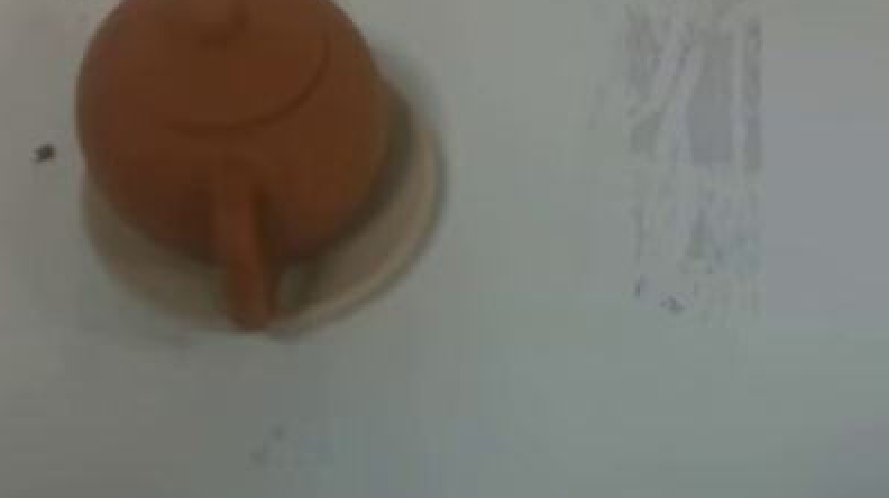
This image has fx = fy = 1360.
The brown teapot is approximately 87 mm in width.
